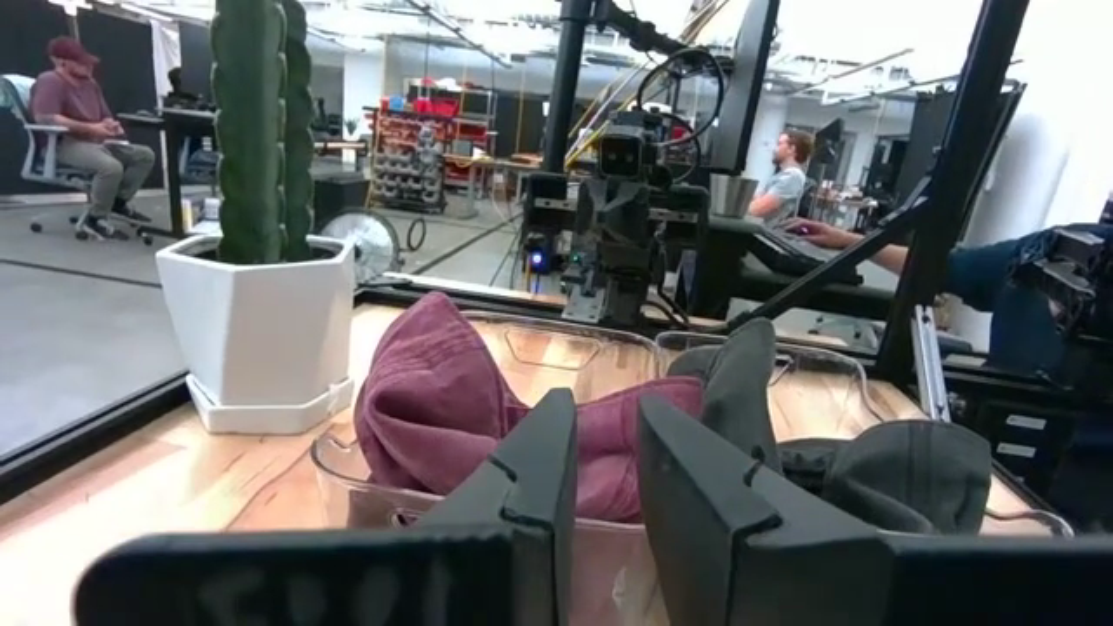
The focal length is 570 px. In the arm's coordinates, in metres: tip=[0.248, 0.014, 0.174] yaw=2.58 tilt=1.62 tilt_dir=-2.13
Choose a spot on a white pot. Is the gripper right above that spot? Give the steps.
White pot: at (261, 315)
Spot straight below the gripper: below the image
Offset right in the image ≈ -0.228 m
Offset up in the image ≈ 0.310 m
Image right, in the arm's axes = (cos(yaw), sin(yaw)) = (cos(2.58), sin(2.58)) = (-0.846, 0.533)
Image up, in the arm's axes = (-sin(yaw), cos(yaw)) = (-0.533, -0.846)
Move = offset right × image right + offset up × image up = -0.228 × (-0.846, 0.533) + 0.310 × (-0.533, -0.846) = (0.028, -0.384) m
Target = tip + move = (0.248, 0.014) + (0.028, -0.384) = (0.276, -0.370) m
Length of the move = √(0.028² + (-0.384)²) = 0.385 m
Lined up (within 0.02 m)? 0.385 ≥ 0.02, so no
